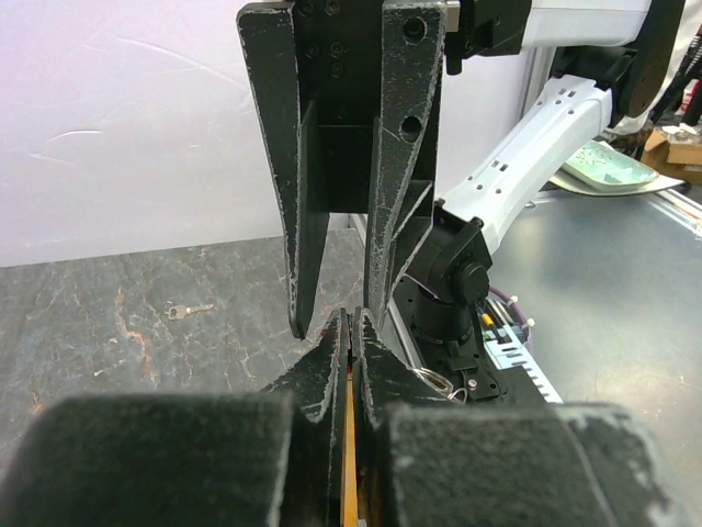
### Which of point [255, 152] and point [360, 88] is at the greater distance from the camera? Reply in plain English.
The farther one is point [255, 152].

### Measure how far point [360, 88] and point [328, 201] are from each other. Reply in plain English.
roughly 6 cm

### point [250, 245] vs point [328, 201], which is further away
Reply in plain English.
Point [250, 245] is deeper.

